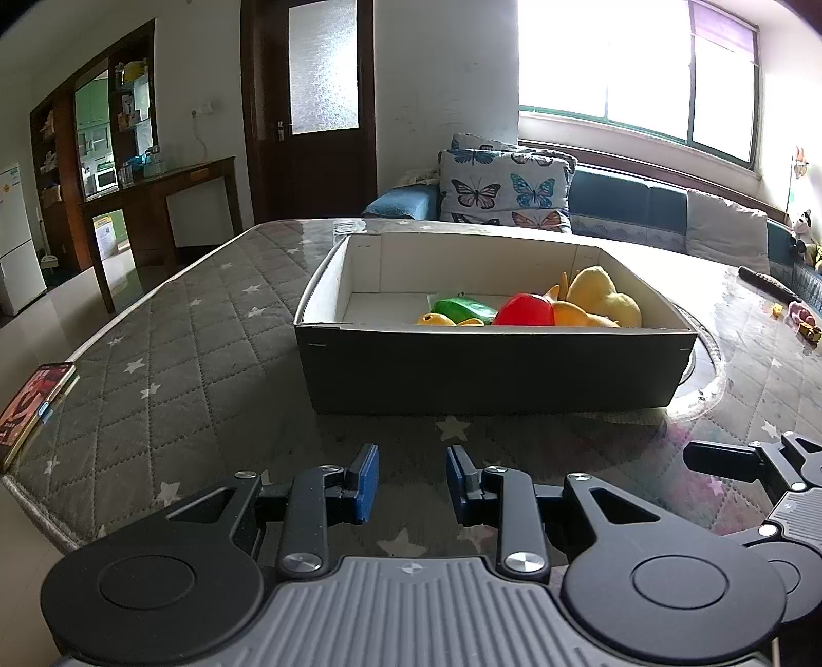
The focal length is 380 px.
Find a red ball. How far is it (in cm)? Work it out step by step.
Position in the image: (523, 309)
Opposite edges: (500, 309), (553, 310)
Size in the image = √((553 - 500)² + (310 - 309)²) = 53 px
Actual size ≈ 4.1 cm
Depth = focal length × actual size / size in the image = 380 × 4.1 / 53 = 29.4 cm
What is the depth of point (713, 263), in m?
0.595
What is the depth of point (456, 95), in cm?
166.7
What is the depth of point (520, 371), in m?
0.231
